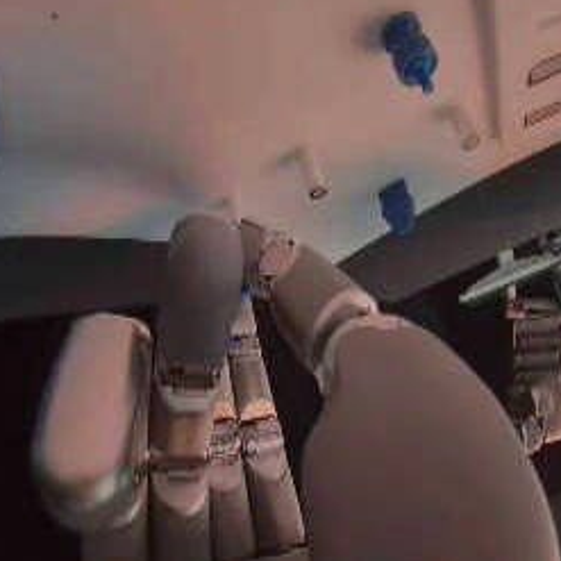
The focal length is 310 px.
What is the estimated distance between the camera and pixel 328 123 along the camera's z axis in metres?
0.12

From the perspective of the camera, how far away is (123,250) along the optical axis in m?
0.17

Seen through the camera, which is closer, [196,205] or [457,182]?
[196,205]

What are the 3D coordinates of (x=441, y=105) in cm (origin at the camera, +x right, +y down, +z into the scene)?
(7.1, -6.8, 12.5)

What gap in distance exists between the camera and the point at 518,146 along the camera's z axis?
0.534 feet

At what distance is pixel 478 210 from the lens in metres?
0.27

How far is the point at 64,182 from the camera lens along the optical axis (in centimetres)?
9.7

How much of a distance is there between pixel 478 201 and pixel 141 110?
26.9cm

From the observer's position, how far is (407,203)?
181mm

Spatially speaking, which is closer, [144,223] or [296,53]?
[296,53]

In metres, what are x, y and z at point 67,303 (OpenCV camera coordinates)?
(-0.146, 0.005, 0.184)

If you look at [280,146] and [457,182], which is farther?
[457,182]

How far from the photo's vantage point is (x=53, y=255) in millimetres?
138

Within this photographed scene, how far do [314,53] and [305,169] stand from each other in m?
0.05

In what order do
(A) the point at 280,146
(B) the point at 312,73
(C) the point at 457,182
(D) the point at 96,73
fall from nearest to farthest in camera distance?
1. (D) the point at 96,73
2. (B) the point at 312,73
3. (A) the point at 280,146
4. (C) the point at 457,182

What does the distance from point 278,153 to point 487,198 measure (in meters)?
0.22

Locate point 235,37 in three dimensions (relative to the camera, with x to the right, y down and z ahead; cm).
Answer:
(-1.3, -5.6, 8.0)

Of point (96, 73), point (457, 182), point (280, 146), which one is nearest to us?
point (96, 73)

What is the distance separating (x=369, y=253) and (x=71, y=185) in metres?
0.27

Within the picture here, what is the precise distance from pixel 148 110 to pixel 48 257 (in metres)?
0.10

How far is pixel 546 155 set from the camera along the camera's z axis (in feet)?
0.60

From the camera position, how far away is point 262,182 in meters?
0.15

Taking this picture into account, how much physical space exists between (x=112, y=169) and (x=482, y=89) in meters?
0.16
